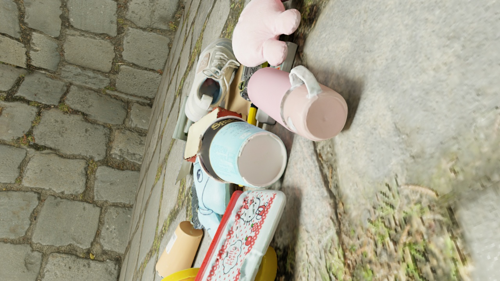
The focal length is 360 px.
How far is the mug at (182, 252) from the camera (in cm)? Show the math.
Edges: (190, 222), (160, 277)
True span across the line of sight ≈ 14.1 cm
Span in the image = √((190 − 160)² + (277 − 222)²) = 63 px
Distance from the camera = focal length × true span ÷ span in the image = 360 × 14.1 ÷ 63 = 80.6 cm
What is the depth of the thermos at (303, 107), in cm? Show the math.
Edges: (256, 70), (339, 132)
True span across the line of sight ≈ 13.2 cm
Span in the image = √((339 − 256)² + (132 − 70)²) = 104 px
Distance from the camera = focal length × true span ÷ span in the image = 360 × 13.2 ÷ 104 = 45.7 cm
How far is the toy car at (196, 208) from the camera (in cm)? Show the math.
Edges: (192, 183), (201, 229)
True span across the line of sight ≈ 10.6 cm
Span in the image = √((201 − 192)² + (229 − 183)²) = 47 px
Distance from the camera = focal length × true span ÷ span in the image = 360 × 10.6 ÷ 47 = 81.2 cm
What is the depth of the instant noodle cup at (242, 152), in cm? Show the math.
Edges: (197, 154), (286, 154)
True span across the line of sight ≈ 13.2 cm
Span in the image = 286 − 197 = 89 px
Distance from the camera = focal length × true span ÷ span in the image = 360 × 13.2 ÷ 89 = 53.4 cm
